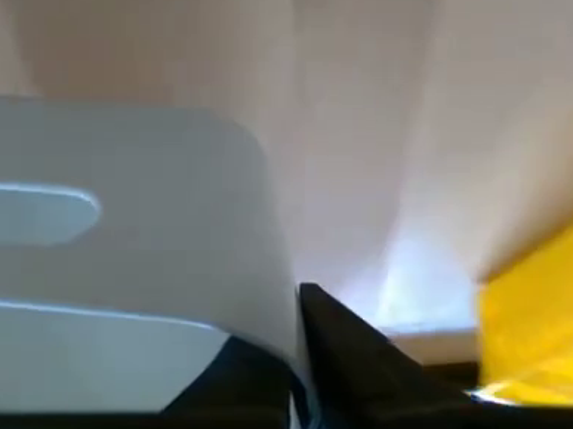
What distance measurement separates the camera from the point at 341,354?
0.233 feet

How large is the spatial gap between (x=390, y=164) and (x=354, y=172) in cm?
1.5

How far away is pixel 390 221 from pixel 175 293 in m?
0.177

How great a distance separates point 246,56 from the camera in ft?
0.553

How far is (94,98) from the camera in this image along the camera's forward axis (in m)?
0.171

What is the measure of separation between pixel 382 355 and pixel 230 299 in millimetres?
25

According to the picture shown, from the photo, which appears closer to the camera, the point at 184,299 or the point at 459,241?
the point at 184,299

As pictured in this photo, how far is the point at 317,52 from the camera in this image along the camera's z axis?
172mm

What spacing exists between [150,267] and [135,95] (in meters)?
0.109

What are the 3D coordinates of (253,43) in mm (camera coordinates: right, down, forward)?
(-12, -58, 166)

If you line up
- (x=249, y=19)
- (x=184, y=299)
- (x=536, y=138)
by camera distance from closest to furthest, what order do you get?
1. (x=184, y=299)
2. (x=249, y=19)
3. (x=536, y=138)

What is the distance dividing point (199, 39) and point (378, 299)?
0.613 ft

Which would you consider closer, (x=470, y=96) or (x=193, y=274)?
(x=193, y=274)

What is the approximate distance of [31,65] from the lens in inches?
6.23

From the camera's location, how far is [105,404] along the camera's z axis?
166 millimetres

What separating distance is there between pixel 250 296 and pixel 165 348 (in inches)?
3.51

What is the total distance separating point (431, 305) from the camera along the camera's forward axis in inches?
11.80

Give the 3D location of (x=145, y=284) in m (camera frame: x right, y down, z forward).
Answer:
(-0.024, 0.012, 0.079)

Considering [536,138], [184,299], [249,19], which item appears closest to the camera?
[184,299]

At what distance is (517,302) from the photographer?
0.261 metres

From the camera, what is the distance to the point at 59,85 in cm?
16.5

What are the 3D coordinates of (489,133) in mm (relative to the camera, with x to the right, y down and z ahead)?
(83, -33, 210)

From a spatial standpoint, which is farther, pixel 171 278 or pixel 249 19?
pixel 249 19
